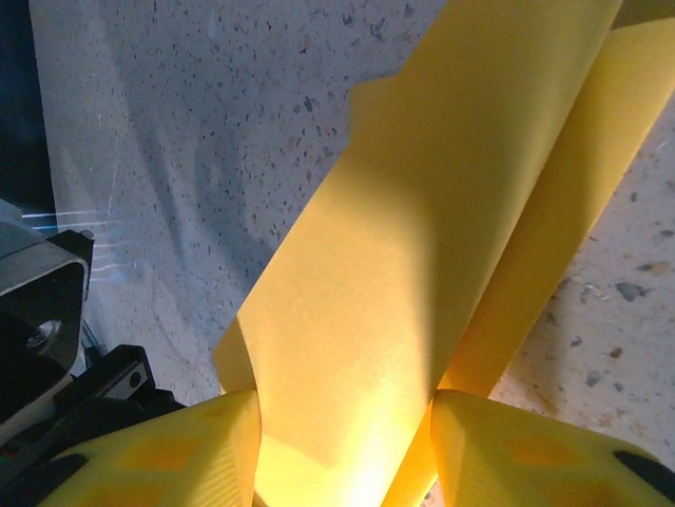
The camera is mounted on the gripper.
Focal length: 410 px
How far away does point (442,429) sit from the point where this was shot? Answer in a sentence.
The camera is 3.3 inches from point (442,429).

Checking: how far is point (13,220) from point (442,429)? Tell me briefly.
Roughly 4.6 inches in a straight line.

Who's farther from the camera here, point (13,220) or point (161,43)? Answer in a sentence.
Point (161,43) lies farther out.

